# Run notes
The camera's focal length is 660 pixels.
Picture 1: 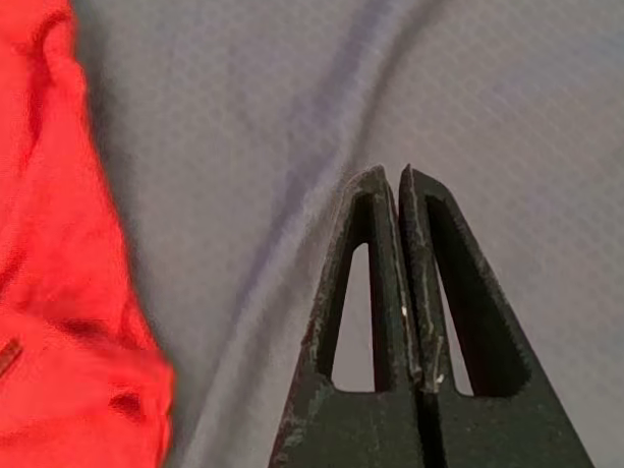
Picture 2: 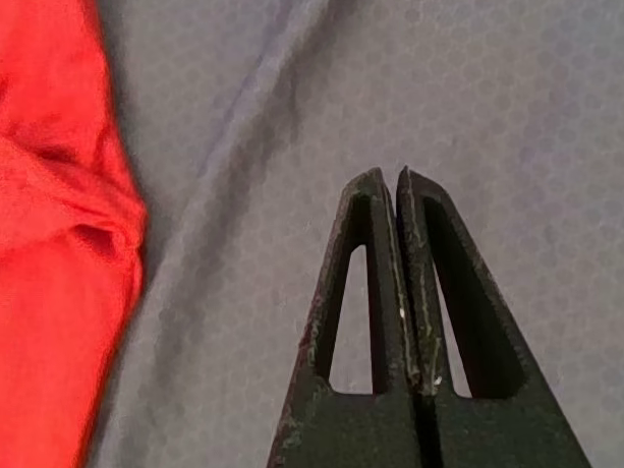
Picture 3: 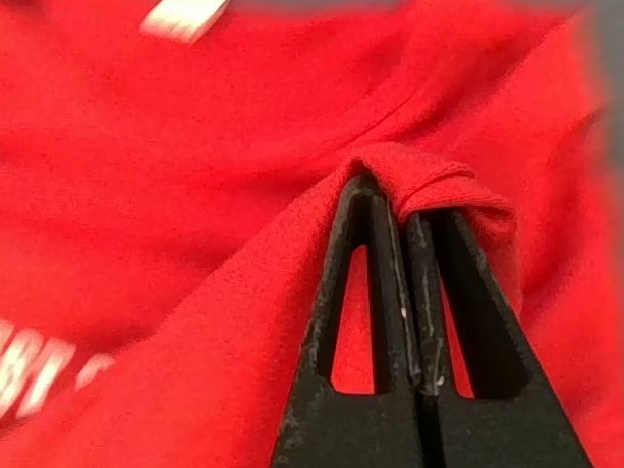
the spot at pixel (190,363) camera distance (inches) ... 6.2
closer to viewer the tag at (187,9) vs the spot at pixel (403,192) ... spot at pixel (403,192)
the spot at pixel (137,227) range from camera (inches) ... 10.5
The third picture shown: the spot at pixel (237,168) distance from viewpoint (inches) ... 10.1
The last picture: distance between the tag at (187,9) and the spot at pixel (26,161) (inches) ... 3.7
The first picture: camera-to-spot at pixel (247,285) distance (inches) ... 11.8
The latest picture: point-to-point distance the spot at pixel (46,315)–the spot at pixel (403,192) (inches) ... 7.9
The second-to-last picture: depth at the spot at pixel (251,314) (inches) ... 10.4
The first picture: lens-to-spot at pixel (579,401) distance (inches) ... 11.4
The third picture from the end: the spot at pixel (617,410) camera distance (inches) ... 11.4
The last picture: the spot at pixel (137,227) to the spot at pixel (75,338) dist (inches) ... 2.0
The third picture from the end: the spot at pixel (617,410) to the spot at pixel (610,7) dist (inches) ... 7.3
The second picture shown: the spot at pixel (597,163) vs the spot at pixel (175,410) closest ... spot at pixel (597,163)
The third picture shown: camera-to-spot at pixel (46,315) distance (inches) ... 10.7
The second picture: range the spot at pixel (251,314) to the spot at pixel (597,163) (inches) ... 5.6
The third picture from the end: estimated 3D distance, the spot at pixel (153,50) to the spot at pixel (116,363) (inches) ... 5.8
